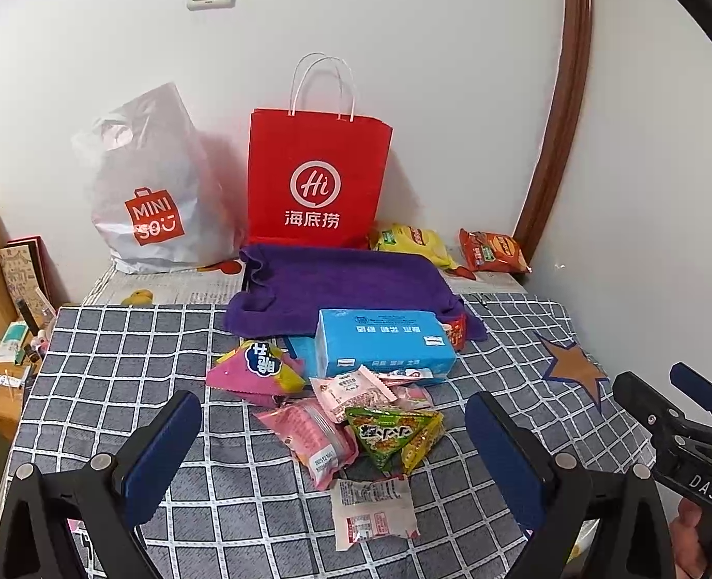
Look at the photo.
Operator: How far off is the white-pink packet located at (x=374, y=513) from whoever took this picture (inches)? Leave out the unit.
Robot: 8.6
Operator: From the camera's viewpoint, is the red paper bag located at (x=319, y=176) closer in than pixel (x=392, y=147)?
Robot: Yep
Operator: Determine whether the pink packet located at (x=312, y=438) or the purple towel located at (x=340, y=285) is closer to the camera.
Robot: pink packet
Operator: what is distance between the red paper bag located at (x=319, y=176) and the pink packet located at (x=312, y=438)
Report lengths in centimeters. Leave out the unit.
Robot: 40.8
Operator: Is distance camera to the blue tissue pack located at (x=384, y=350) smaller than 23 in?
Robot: Yep
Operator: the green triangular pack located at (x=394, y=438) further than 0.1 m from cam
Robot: Yep
